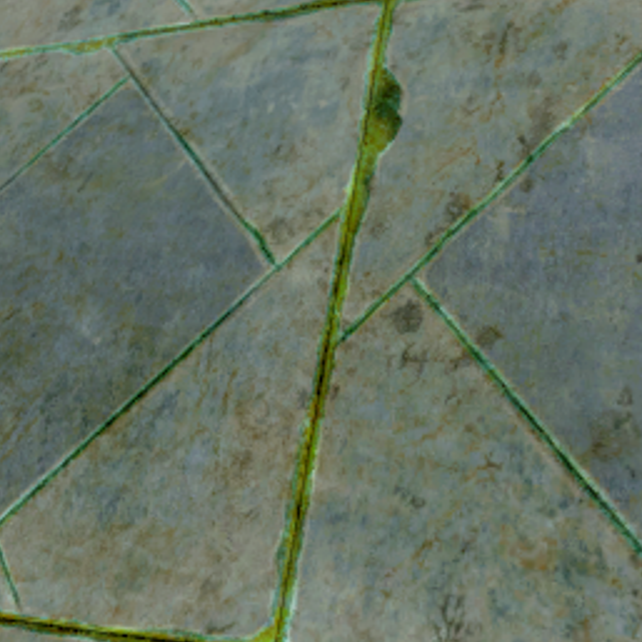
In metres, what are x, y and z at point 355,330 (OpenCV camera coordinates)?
(0.07, 0.01, 1.40)

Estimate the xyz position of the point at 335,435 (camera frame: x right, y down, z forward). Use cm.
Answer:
(3, 18, 137)

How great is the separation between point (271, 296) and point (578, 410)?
23.1 inches

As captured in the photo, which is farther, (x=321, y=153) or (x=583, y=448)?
(x=321, y=153)

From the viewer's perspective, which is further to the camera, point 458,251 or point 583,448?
point 458,251

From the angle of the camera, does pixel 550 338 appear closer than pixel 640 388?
No

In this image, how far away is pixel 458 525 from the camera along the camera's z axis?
1.24 metres

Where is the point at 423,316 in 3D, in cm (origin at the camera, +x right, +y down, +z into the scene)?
(18, -1, 135)

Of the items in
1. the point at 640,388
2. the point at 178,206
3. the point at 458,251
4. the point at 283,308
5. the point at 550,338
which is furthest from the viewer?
the point at 178,206

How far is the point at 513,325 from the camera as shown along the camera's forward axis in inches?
50.3

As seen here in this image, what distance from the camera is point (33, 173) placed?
186 cm

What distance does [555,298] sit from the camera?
1256mm

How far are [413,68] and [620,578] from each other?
95cm

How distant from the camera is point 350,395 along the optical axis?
1.37m

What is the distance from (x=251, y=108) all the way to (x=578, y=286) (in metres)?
0.78

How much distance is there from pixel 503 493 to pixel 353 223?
21.1 inches

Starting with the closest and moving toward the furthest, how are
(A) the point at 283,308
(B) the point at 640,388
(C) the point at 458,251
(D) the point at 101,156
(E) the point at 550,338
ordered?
(B) the point at 640,388
(E) the point at 550,338
(C) the point at 458,251
(A) the point at 283,308
(D) the point at 101,156

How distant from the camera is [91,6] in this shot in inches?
76.8

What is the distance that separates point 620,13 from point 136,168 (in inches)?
40.8

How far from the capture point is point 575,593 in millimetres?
1146

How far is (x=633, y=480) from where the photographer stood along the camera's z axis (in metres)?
1.14

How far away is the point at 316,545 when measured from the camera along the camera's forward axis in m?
1.33

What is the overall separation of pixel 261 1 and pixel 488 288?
874mm
